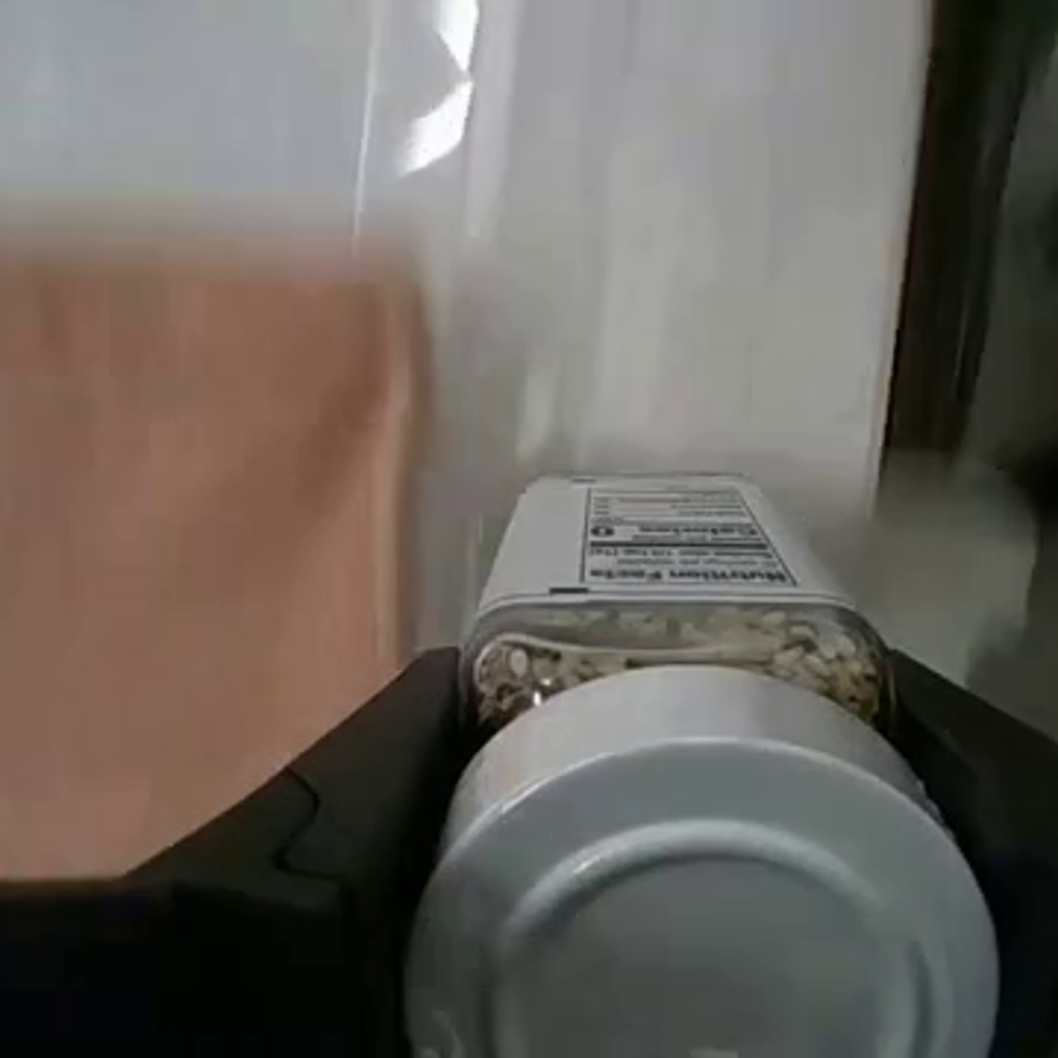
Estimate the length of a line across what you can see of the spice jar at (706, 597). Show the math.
True size ~ 3.7 cm
Endpoints: (479, 601), (840, 596)
Size in pixels = sqrt((840 - 479)**2 + (601 - 596)**2) = 361 px
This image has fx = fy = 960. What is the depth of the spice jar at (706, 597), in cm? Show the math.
Distance from the camera = focal length * true size / size in pixels = 960 * 3.7 / 361 = 9.8 cm
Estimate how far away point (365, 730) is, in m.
0.083
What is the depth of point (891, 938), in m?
0.068
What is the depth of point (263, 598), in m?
0.281
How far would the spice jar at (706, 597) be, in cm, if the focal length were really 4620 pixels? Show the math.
Distance from the camera = focal length * true size / size in pixels = 4620 * 3.7 / 361 = 47.4 cm
